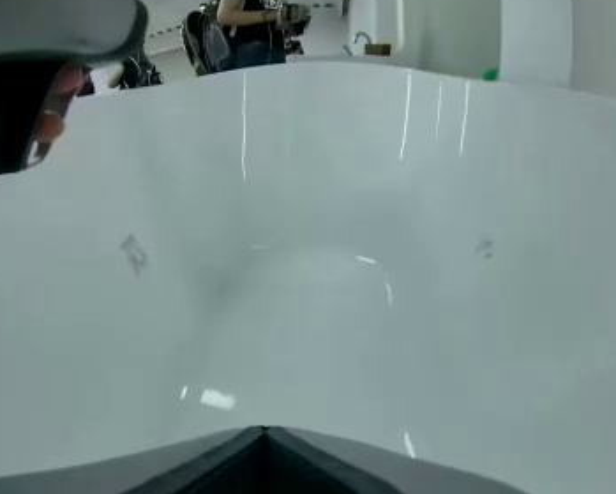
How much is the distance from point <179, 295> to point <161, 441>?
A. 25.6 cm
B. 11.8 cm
A
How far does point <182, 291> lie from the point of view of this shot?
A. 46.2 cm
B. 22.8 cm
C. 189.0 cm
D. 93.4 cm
A
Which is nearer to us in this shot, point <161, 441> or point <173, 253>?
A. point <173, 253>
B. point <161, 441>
B
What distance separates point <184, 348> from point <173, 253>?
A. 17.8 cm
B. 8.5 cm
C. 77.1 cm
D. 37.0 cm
A
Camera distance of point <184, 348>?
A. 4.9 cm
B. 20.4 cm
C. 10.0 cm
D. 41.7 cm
D
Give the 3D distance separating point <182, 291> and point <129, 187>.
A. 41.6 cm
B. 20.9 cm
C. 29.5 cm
B
